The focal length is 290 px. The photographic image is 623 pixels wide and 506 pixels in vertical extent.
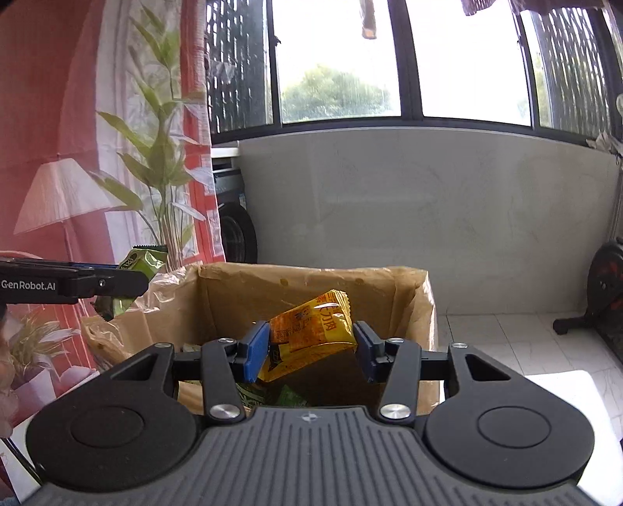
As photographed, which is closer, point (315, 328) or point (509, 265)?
point (315, 328)

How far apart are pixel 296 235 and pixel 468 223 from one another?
90.7 cm

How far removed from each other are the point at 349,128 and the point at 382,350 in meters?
1.395

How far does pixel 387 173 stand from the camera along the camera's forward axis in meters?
1.330

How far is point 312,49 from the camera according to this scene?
4.332 ft

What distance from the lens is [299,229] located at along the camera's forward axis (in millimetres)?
1551

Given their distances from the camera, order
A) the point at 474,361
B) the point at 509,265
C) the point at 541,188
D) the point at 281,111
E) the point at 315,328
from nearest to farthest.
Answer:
the point at 474,361, the point at 315,328, the point at 541,188, the point at 509,265, the point at 281,111

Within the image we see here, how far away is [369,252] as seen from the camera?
58.66 inches

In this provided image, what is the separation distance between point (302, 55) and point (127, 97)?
1.196 m

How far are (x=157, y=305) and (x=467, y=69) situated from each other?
5.596 feet

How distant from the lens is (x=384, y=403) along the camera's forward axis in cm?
6.0

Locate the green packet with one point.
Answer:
(143,260)

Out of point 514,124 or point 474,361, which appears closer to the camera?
point 474,361

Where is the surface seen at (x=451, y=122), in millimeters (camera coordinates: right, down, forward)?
(738, -702, 1262)

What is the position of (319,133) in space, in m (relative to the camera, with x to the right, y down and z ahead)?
(0.048, -0.616, 1.354)

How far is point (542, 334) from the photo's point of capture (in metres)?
1.127

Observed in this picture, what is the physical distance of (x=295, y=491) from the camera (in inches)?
1.41

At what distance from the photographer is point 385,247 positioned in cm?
145.8

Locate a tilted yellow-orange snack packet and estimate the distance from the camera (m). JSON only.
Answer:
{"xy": [311, 331], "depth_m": 0.128}
